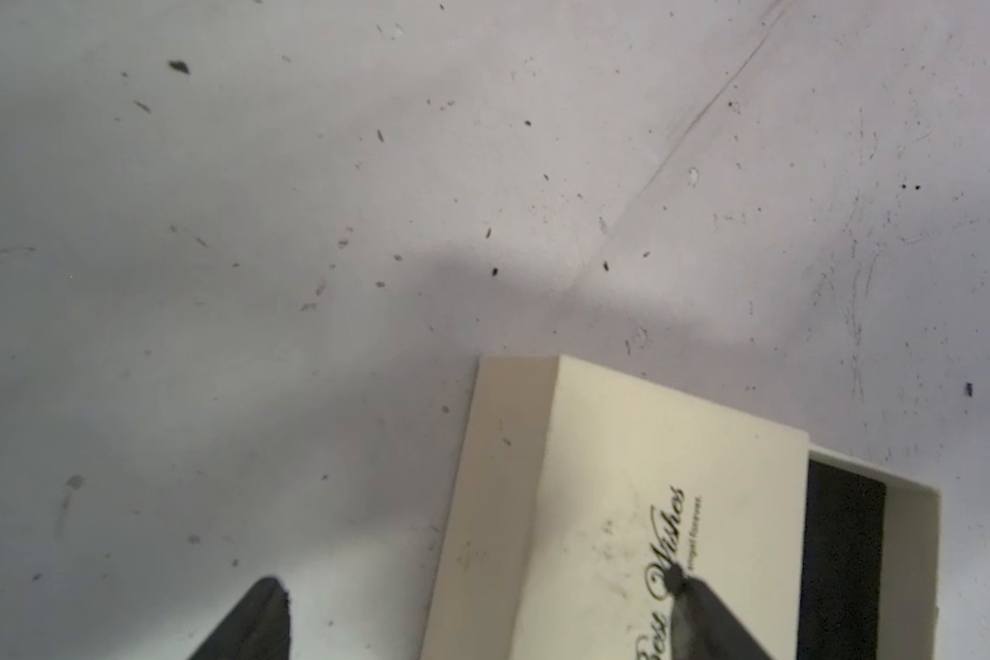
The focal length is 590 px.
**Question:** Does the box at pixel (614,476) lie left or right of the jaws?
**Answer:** right

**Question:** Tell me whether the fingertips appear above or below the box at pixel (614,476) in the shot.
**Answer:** below

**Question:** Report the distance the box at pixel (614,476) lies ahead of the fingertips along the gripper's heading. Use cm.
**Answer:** roughly 2.8 centimeters

